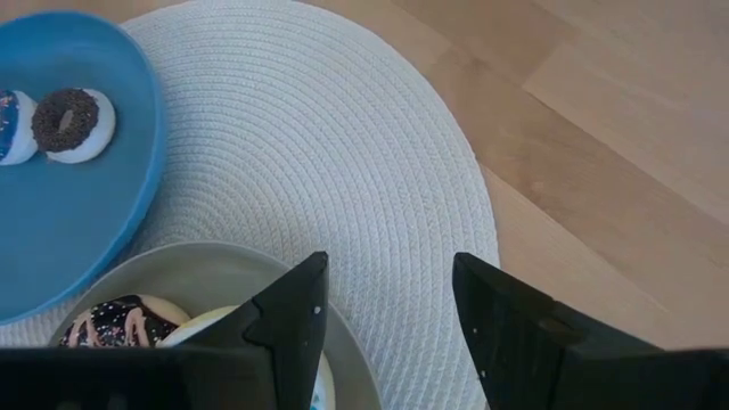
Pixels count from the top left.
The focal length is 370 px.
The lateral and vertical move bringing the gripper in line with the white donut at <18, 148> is twenty-three centimetres left and one centimetre up.
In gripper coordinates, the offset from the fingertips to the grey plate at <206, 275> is ten centimetres left, five centimetres down and eight centimetres forward.
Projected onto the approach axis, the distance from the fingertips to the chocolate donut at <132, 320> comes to five centimetres.
